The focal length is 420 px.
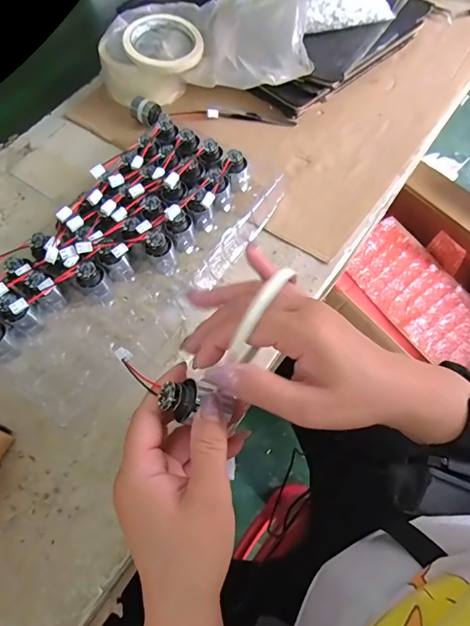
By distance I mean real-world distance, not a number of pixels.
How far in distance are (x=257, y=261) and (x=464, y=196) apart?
3.121 feet

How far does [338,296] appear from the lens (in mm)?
907

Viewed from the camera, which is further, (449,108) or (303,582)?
(449,108)

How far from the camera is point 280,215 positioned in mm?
463

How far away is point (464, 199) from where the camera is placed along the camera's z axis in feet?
3.327

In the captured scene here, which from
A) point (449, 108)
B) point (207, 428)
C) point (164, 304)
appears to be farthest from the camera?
point (449, 108)

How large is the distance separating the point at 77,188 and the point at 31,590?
406 mm

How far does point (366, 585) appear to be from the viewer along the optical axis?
348 mm

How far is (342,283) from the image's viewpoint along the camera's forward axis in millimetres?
934

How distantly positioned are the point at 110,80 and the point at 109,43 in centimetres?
4.1

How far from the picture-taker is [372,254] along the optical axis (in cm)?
99.0

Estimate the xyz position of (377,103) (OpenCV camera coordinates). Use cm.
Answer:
(18.3, -26.9, 53.4)

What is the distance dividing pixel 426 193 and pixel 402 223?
87 mm

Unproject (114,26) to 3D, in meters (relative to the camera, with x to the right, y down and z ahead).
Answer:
(-0.149, -0.355, 0.515)

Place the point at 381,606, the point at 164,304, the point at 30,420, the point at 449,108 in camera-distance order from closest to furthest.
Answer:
the point at 381,606
the point at 30,420
the point at 164,304
the point at 449,108

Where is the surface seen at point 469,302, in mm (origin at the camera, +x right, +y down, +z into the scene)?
(541, -24, 958)

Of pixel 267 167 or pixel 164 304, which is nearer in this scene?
pixel 164 304

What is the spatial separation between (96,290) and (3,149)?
0.285 m

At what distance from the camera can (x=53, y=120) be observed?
0.557 metres

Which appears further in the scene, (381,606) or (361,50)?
(361,50)

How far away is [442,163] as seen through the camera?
54.11 inches

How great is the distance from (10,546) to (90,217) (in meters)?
0.295

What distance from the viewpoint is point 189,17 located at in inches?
20.71
